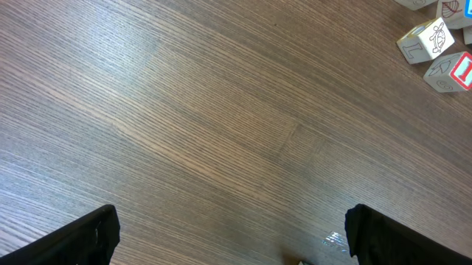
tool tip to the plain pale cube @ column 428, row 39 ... 27 cm.
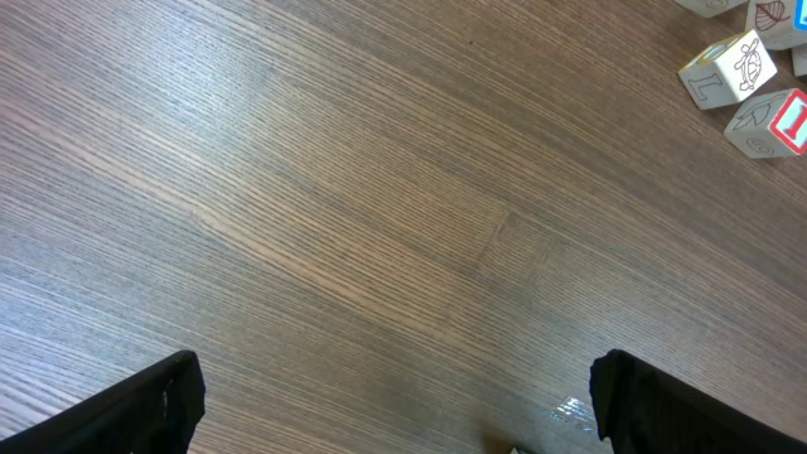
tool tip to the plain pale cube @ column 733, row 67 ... 27 cm.
